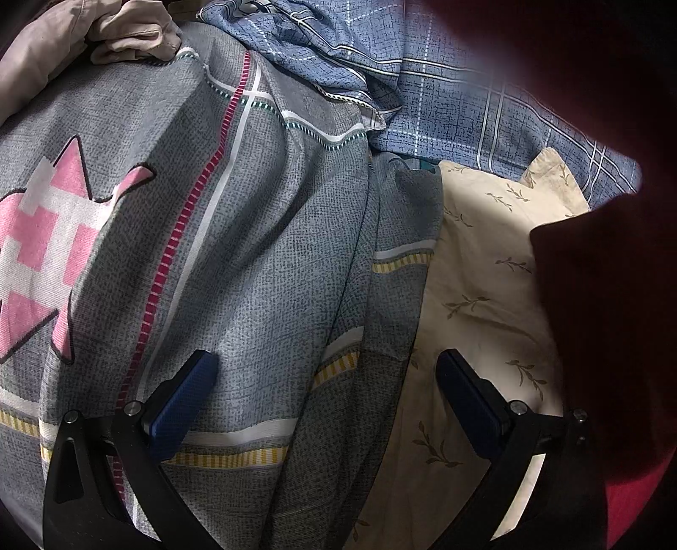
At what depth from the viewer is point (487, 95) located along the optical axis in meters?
0.176

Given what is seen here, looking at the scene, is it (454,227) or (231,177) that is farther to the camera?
(454,227)

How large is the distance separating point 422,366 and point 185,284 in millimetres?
99

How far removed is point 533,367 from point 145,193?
0.559 ft

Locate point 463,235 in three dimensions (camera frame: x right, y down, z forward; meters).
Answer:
(0.083, -0.025, 0.143)

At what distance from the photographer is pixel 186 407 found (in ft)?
0.217

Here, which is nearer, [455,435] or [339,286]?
[455,435]

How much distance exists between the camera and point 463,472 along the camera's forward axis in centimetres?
6.2

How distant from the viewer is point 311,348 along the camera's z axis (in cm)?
9.2

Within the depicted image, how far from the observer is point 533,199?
18.2 centimetres

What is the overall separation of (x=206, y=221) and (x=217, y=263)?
1.9 cm

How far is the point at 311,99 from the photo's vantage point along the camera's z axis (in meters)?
0.177

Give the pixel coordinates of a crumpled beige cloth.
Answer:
(85, 38)

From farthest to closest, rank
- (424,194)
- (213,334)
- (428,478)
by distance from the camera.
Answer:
(424,194), (213,334), (428,478)

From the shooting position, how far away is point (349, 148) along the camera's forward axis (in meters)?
0.186

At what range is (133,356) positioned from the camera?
0.072 meters

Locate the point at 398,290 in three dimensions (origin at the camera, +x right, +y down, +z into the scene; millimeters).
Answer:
(34, 6, 119)

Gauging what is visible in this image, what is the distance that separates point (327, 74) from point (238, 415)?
0.253 m

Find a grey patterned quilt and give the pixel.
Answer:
(253,253)

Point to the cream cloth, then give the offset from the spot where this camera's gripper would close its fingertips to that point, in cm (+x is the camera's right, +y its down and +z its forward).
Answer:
[478,262], offset (8.4, -4.2, -0.4)
